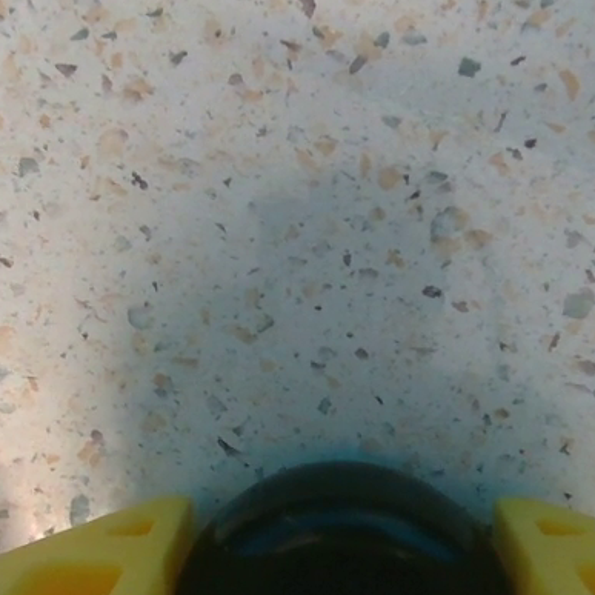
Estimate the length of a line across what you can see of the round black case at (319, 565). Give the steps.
Physical span ≈ 4.1 cm
Edge pixels: (186, 565), (497, 565)
Span in pixels = 497 - 186 = 311 px
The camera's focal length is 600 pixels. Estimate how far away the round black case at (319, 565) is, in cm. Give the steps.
Depth = focal length · physical span / span in pixels = 600 · 4.1 / 311 = 7.9 cm
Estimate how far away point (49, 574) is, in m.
0.07
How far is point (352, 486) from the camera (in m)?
0.08
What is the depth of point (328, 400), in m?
0.09
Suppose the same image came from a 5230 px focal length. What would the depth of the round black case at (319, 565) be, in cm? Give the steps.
Depth = focal length · physical span / span in pixels = 5230 · 4.1 / 311 = 68.9 cm
